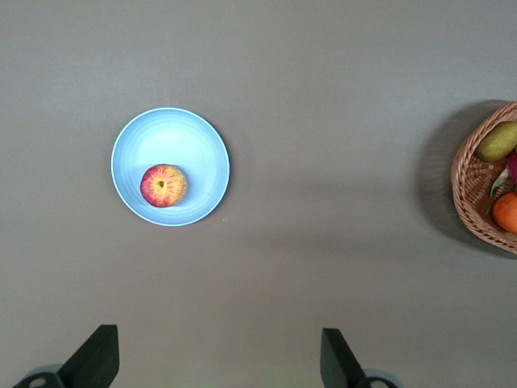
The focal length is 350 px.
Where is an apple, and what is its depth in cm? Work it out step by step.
Pixel: (163, 184)
Endpoints: (141, 185), (186, 185)
Size in the image = 186 - 141 = 45 px
Physical size ≈ 7.1 cm
Depth = focal length × physical size / size in the image = 350 × 7.1 / 45 = 55.2 cm
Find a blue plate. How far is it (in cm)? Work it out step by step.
Pixel: (174, 137)
Endpoints: (111, 166), (229, 166)
Size in the image = 229 - 111 = 118 px
Physical size ≈ 19.8 cm
Depth = focal length × physical size / size in the image = 350 × 19.8 / 118 = 58.7 cm
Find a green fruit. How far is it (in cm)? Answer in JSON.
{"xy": [507, 133], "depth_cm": 52.6}
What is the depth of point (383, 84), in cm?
57.4
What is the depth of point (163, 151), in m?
0.592
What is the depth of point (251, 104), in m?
0.579
